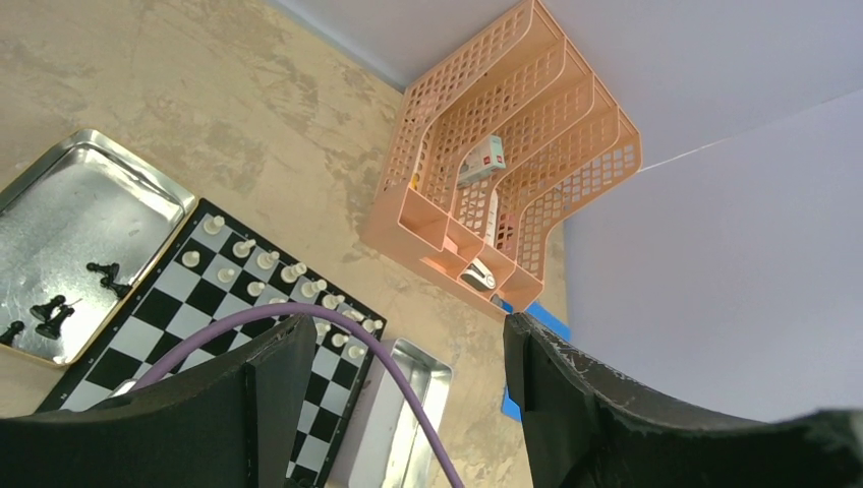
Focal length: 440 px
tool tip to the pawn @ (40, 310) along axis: 12.7 centimeters
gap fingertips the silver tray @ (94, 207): 42.7 centimeters
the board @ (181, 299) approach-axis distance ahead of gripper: 17.8 centimeters
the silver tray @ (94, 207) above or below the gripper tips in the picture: above
